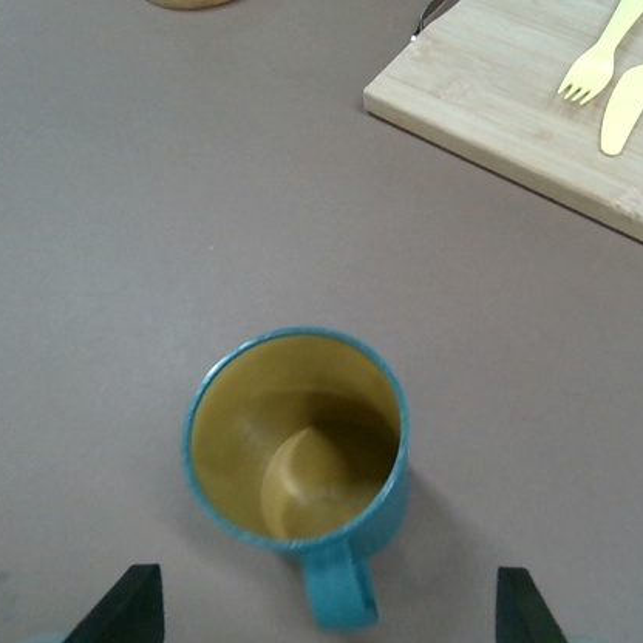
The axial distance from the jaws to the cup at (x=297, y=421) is 14.2 cm.
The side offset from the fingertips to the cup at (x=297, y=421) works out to 2.5 cm to the left.
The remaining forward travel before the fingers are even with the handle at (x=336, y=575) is 3.8 cm.
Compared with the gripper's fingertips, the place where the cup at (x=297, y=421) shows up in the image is higher.
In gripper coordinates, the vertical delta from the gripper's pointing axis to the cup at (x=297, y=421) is 2.8 cm up.
